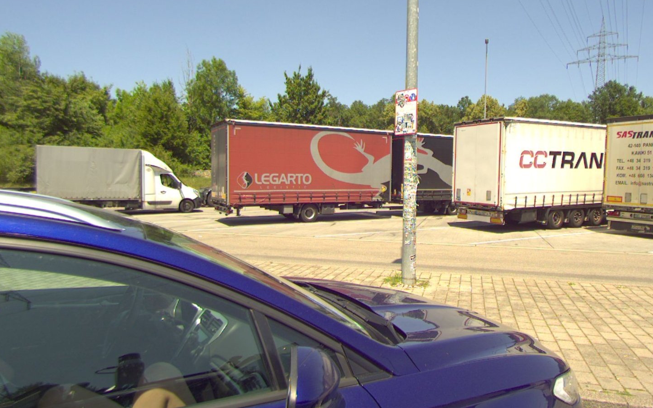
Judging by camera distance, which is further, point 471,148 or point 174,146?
point 174,146

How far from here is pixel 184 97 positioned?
157ft

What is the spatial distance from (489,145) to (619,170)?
4611 millimetres

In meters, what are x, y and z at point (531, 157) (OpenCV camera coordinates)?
(7.60, -1.65, 16.16)

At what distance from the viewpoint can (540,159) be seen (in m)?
16.4

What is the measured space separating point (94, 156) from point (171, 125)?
16.4 meters

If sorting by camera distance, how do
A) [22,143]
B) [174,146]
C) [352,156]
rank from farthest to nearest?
[174,146] → [22,143] → [352,156]

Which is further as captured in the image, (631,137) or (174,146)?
(174,146)

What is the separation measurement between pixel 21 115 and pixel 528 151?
38.9 meters

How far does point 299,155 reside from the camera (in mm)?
18883

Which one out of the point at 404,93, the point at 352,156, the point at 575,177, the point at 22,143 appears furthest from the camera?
the point at 22,143

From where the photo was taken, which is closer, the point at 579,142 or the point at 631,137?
the point at 631,137

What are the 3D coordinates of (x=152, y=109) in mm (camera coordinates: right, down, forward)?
(-14277, -7484, 37672)

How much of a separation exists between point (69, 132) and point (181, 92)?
38.5ft

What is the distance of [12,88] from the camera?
4466 cm

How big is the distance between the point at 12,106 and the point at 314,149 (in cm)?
3893

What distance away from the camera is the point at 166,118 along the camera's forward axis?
124ft

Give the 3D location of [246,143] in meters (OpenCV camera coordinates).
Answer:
(-3.11, -2.29, 17.79)

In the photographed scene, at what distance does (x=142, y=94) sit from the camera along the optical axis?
126 feet

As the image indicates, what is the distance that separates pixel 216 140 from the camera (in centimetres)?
1818

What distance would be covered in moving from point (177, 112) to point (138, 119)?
5794 mm

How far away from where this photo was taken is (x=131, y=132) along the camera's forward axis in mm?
39984

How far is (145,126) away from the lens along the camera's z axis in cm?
3726
